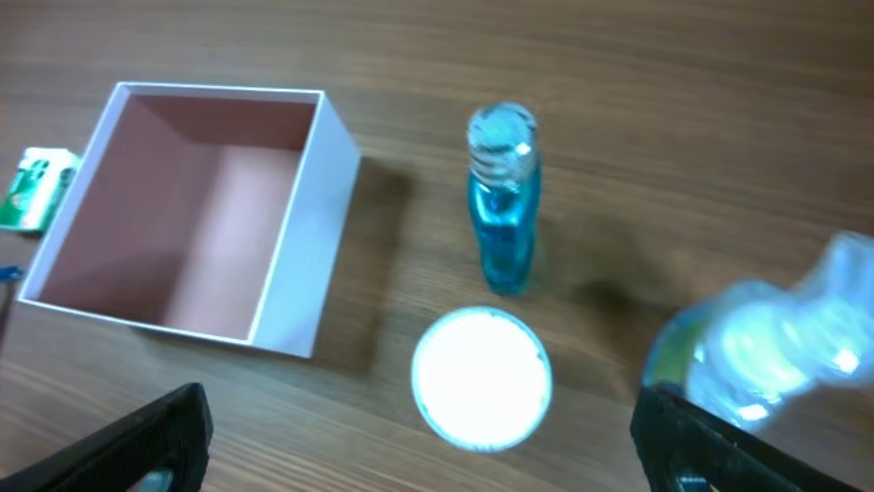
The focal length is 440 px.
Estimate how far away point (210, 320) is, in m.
0.384
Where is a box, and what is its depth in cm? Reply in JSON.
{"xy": [189, 246], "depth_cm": 41.2}
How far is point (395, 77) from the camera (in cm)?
44.1
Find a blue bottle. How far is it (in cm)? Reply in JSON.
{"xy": [501, 127], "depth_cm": 20.3}
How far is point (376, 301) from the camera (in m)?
0.367
